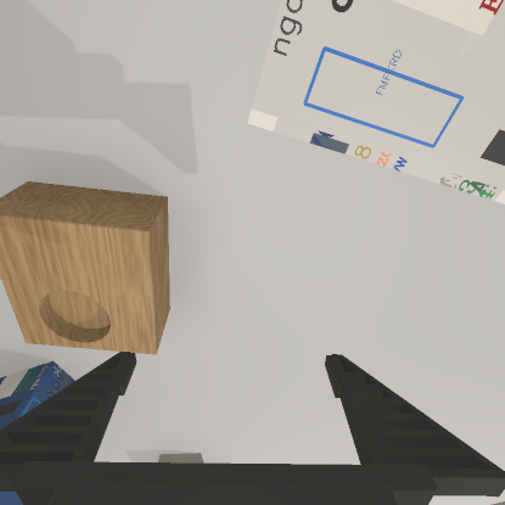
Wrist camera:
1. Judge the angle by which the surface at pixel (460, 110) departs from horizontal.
0°
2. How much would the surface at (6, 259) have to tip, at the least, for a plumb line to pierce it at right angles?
0°
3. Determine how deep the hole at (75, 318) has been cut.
0.011m
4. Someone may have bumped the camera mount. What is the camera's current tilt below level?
60°
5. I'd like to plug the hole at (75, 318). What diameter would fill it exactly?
0.038m
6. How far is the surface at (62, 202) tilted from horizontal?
90°
